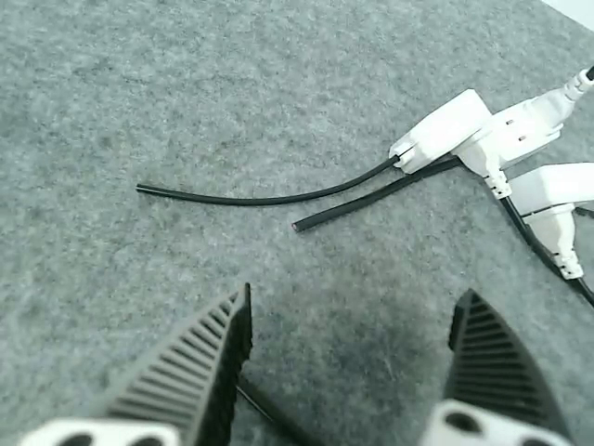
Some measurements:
The distance between the lens and the surface at 428,63 is 28.0cm.
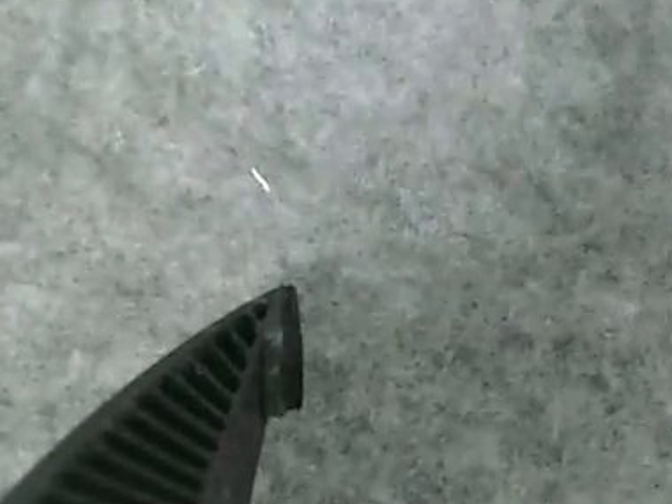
The distance between the lens and the surface at 271,229 is 13.4cm.
